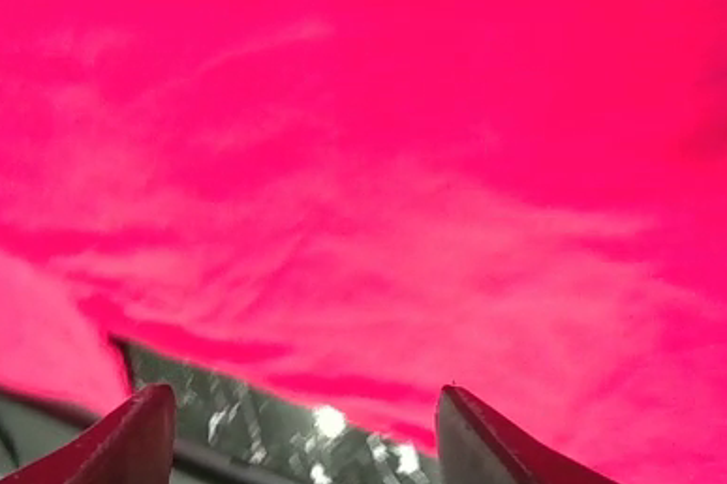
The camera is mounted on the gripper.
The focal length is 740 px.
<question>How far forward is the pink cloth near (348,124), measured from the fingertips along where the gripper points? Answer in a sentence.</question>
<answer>The axial distance from the jaws to the pink cloth near (348,124) is 9.0 cm.</answer>
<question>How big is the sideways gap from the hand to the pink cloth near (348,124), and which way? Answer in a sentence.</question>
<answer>The arm's lateral step to align the jaws with the pink cloth near (348,124) is 1.2 cm to the right.</answer>
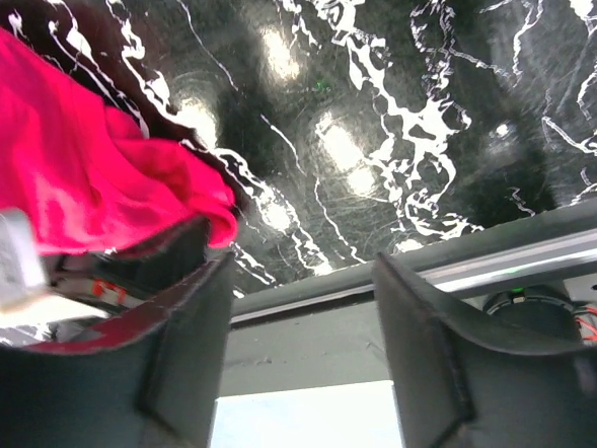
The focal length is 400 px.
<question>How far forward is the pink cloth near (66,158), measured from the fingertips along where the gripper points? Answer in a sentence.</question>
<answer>The axial distance from the jaws to the pink cloth near (66,158) is 11.3 cm.</answer>
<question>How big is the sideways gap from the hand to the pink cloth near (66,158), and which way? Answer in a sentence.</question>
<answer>The arm's lateral step to align the jaws with the pink cloth near (66,158) is 15.8 cm to the left.</answer>
